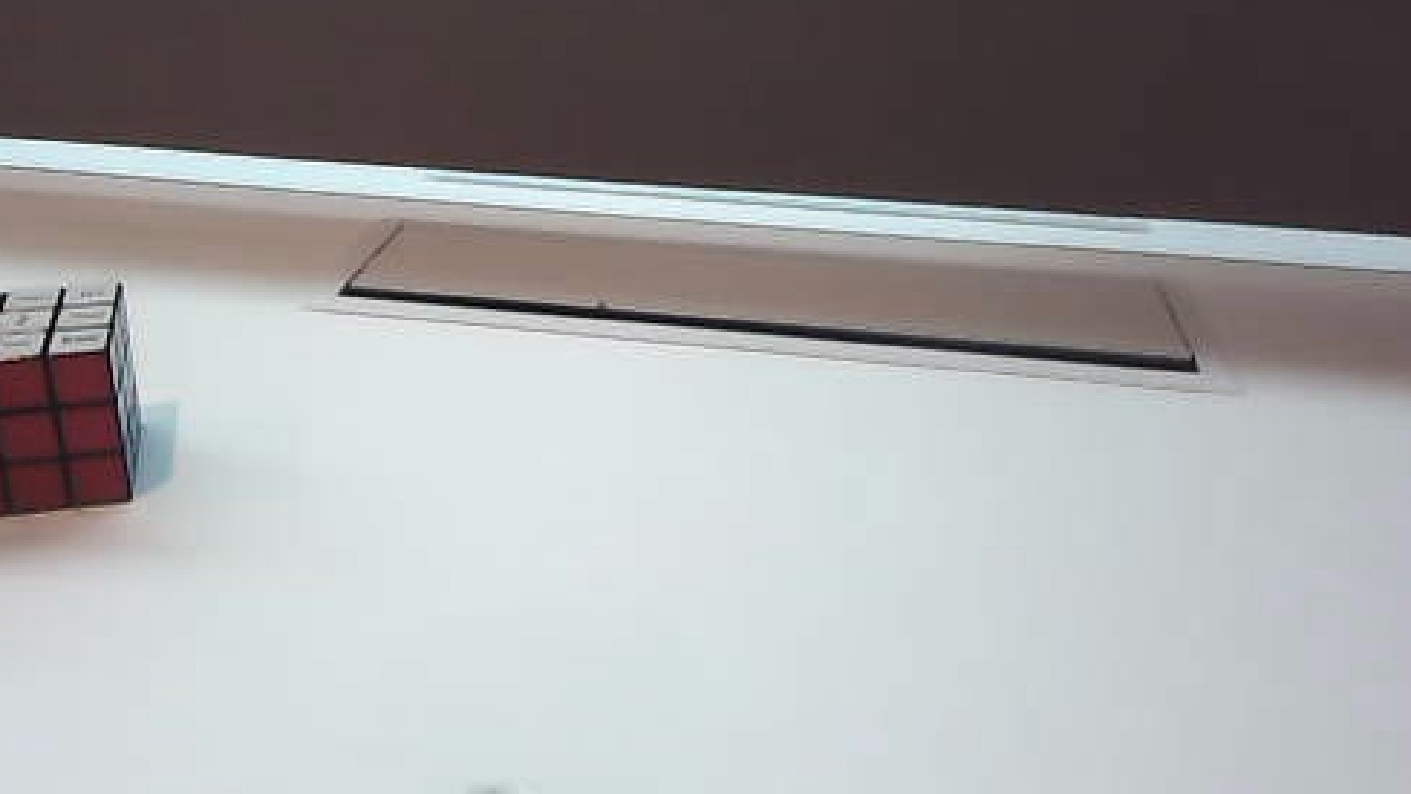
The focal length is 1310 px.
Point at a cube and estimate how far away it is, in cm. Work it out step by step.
Pixel: (24, 368)
Edge pixels: (16, 292), (43, 510)
Apparent size = √((43 − 16)² + (510 − 292)²) = 220 px
Actual size ≈ 7.5 cm
Distance from the camera = focal length × actual size ÷ apparent size = 1310 × 7.5 ÷ 220 = 44.7 cm
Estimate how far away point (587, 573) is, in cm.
40.8
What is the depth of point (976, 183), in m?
0.645
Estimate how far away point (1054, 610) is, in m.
0.394
